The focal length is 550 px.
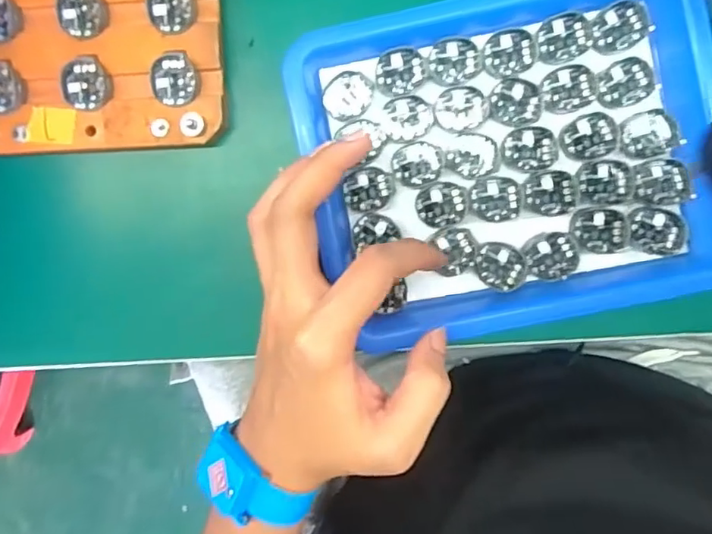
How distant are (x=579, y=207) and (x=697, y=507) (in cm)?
15.1

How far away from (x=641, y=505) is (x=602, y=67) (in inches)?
8.71

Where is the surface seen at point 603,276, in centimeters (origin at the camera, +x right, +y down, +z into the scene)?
(13.5, 0.3, 30.9)

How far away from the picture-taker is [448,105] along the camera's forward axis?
29.2 cm

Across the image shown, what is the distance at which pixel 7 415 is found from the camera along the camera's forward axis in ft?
3.35

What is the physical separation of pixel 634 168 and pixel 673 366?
195mm

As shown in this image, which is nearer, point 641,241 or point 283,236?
point 283,236

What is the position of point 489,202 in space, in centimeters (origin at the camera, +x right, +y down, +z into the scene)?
(7.2, -3.6, 29.9)

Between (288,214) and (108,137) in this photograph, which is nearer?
(288,214)

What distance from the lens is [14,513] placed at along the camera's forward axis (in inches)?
48.01

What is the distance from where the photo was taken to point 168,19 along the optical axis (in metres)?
0.28

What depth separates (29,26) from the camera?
0.29 meters

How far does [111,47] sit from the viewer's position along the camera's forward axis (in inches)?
11.27

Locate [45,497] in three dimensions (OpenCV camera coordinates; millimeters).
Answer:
(-658, 479, 1212)

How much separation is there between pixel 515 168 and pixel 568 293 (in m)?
0.07

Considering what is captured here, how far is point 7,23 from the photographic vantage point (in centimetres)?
28.3

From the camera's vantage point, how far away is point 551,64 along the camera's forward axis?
28.8cm

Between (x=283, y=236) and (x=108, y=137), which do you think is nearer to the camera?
(x=283, y=236)

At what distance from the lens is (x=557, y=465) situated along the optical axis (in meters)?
0.32

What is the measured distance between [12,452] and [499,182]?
4.162 ft

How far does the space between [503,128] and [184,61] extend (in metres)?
0.18
